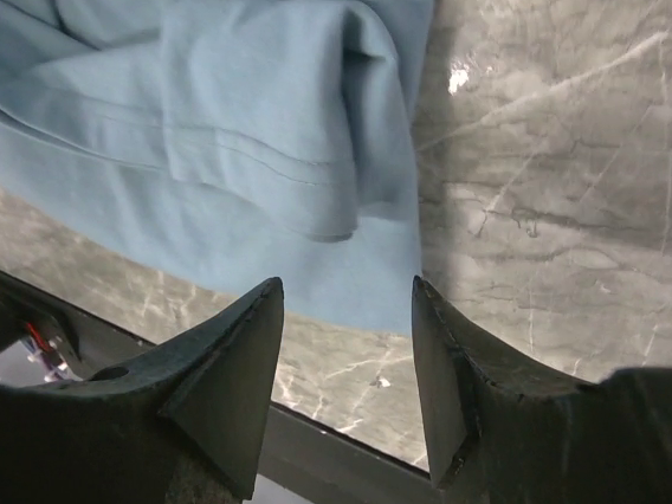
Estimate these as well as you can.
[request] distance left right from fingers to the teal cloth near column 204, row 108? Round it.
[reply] 5 centimetres to the left
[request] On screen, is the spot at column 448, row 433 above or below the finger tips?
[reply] below
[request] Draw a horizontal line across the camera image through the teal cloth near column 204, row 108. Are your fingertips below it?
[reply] yes
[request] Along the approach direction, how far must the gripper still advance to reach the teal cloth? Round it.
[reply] 6 centimetres
